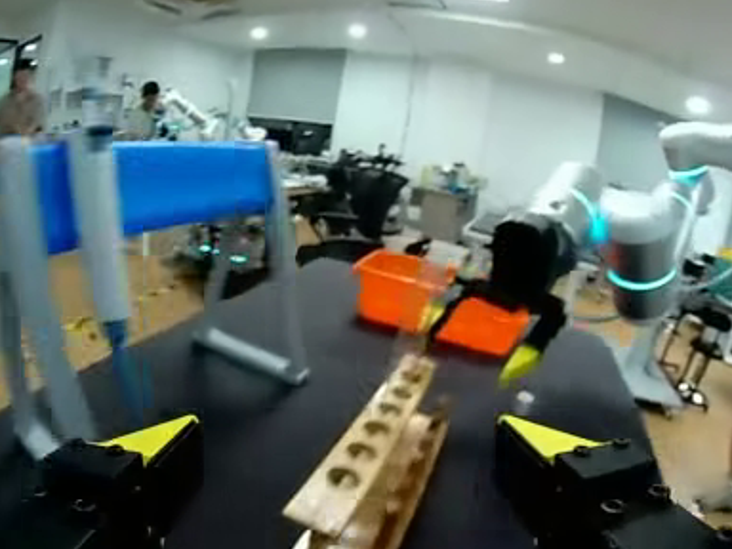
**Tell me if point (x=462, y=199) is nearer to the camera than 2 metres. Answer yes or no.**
No

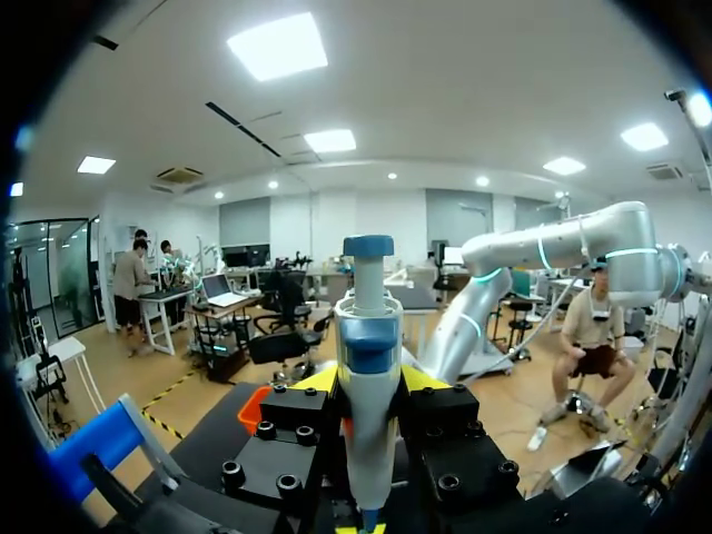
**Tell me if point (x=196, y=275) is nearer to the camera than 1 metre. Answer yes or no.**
No

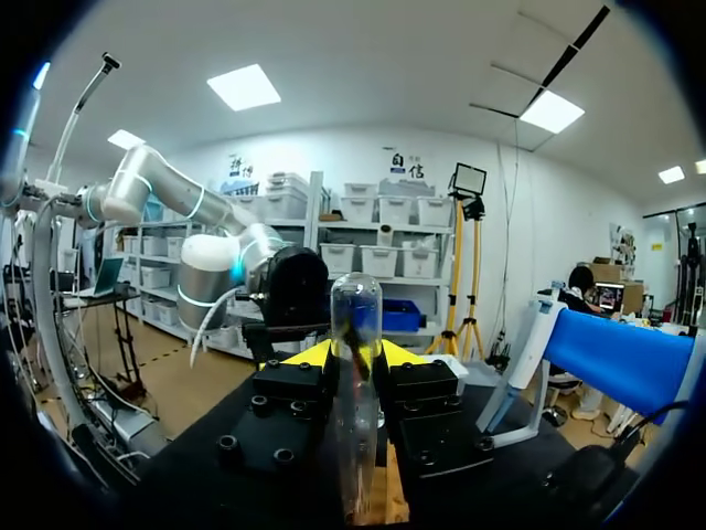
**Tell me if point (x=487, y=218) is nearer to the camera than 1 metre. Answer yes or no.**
No

